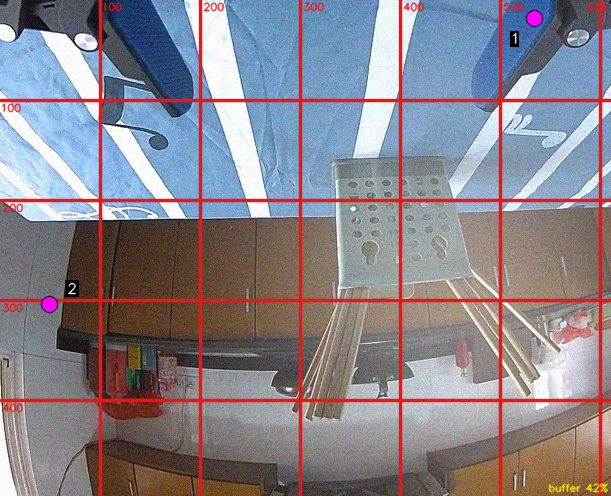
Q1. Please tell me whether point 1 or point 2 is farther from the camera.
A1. point 2

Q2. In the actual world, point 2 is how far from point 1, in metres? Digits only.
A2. 2.07

